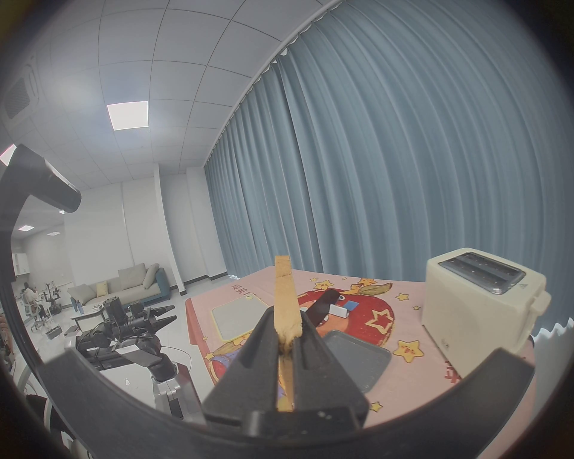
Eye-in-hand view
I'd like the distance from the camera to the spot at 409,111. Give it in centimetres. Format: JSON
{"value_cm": 59.7}
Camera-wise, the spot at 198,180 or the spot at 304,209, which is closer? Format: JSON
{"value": "spot at 304,209"}
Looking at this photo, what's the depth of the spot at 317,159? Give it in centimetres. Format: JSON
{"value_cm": 119.0}
